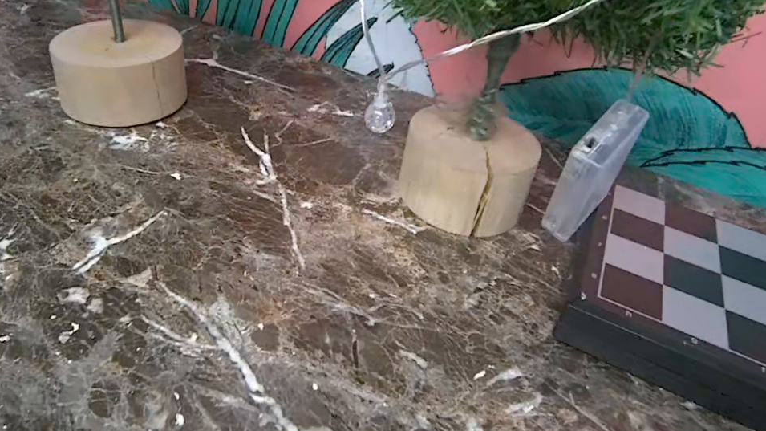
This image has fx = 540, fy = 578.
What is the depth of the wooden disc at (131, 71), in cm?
41.9
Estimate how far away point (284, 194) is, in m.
0.397
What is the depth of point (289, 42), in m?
0.647
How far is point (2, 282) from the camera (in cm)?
30.6
